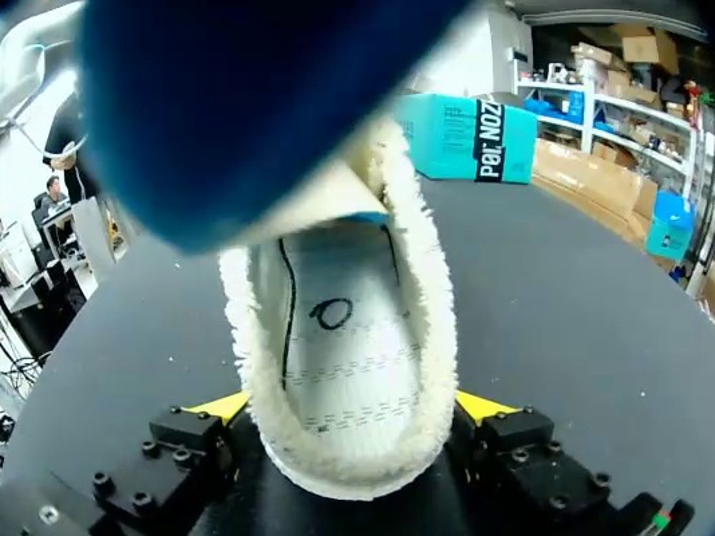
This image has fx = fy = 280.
The z-distance from the camera to the shoebox located at (x=469, y=138) is 39.9 centimetres.
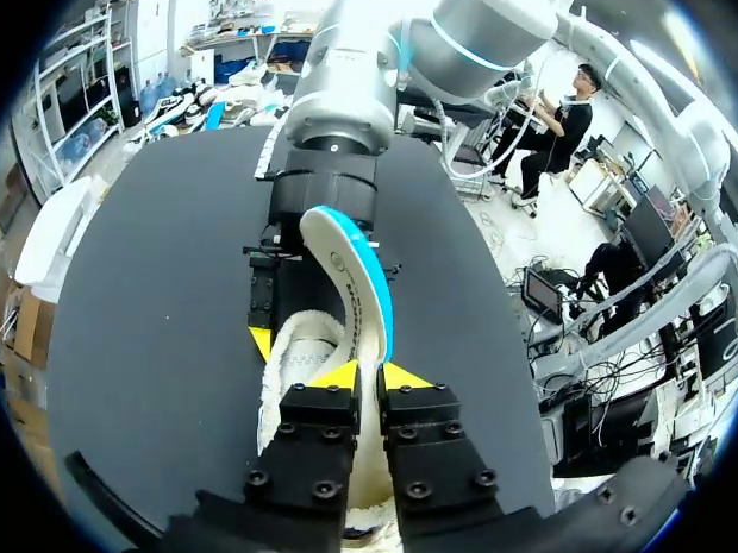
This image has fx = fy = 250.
The z-distance from the camera to the spot at pixel (x=511, y=201) is 194.4 centimetres.
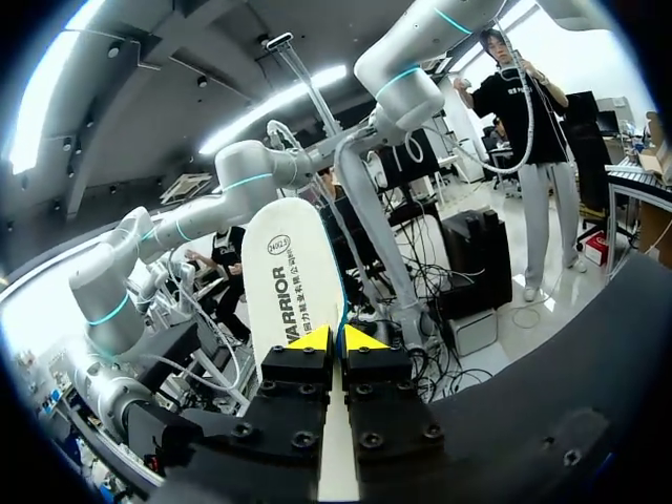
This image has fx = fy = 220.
The z-distance from the camera to the spot at pixel (x=395, y=417) is 5.3 centimetres.
